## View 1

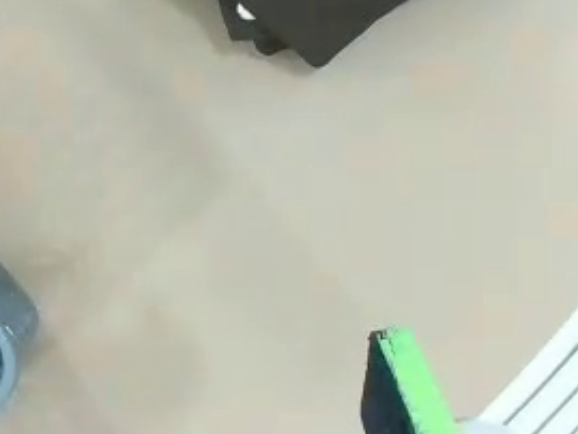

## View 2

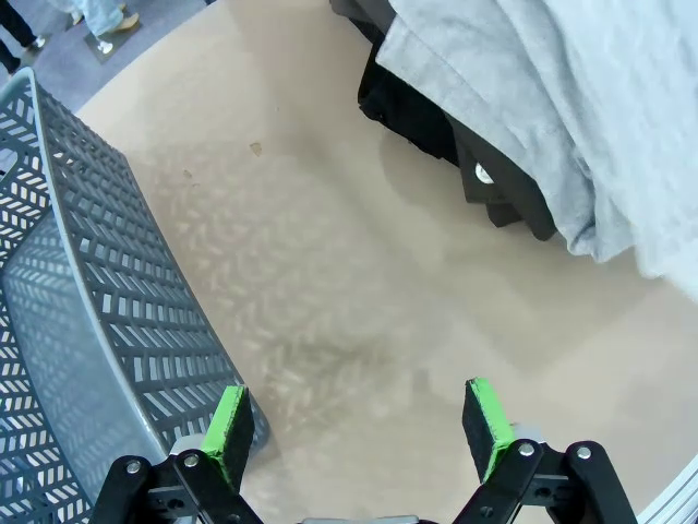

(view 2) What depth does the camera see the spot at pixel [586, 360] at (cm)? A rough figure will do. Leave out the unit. 23
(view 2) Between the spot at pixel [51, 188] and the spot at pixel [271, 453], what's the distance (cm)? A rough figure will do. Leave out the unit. 21
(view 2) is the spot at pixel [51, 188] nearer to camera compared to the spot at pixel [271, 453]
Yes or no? yes
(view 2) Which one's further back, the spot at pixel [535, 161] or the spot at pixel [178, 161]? spot at pixel [178, 161]
